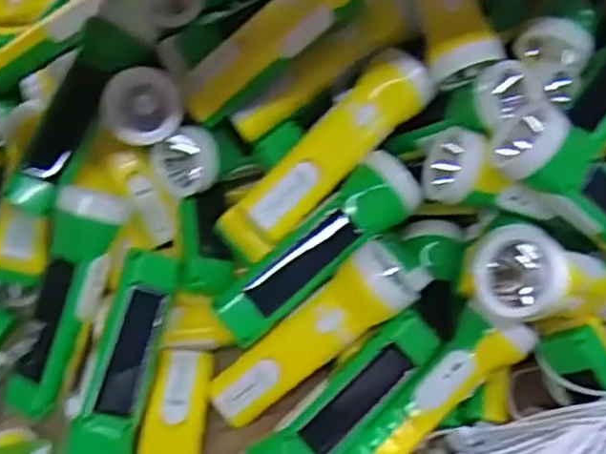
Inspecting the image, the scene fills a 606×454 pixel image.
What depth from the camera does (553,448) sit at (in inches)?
16.93

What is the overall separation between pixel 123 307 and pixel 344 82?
0.761 ft

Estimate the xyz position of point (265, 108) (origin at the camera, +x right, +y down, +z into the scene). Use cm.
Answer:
(-2.8, -8.9, 53.1)

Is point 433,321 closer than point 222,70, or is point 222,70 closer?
point 222,70

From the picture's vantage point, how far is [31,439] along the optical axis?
19.10 inches

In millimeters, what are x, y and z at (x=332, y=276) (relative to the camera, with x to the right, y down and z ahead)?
(21, 34, 494)

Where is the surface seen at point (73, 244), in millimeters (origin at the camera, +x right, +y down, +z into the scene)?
(-159, 12, 498)

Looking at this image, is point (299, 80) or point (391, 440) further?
point (299, 80)

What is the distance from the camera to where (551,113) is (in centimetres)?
44.1

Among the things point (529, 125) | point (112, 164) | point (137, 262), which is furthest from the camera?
point (112, 164)

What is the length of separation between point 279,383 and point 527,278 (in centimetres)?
18.8

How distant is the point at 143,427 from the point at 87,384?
0.05 metres

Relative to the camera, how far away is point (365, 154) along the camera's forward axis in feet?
1.66

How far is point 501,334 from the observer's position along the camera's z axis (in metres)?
0.47

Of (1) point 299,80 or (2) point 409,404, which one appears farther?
(1) point 299,80

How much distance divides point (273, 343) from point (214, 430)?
8.4 centimetres

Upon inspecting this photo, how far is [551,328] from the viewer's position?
1.629 feet

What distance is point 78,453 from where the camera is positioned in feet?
1.56

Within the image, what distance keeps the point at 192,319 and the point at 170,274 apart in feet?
0.20

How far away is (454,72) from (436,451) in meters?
0.28

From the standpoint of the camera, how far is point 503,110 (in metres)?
0.49

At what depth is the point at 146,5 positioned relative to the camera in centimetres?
54.5

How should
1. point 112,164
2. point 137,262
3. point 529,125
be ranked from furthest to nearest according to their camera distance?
point 112,164 → point 137,262 → point 529,125
